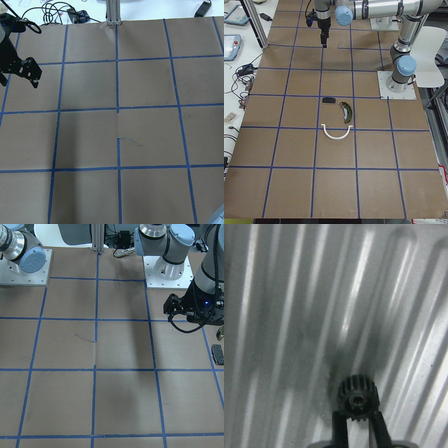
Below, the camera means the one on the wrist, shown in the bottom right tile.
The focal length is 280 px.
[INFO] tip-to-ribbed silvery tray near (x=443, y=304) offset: Right 4.0 centimetres, then up 7.1 centimetres, then back 1.6 centimetres
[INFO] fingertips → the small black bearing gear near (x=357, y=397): 2.5 centimetres
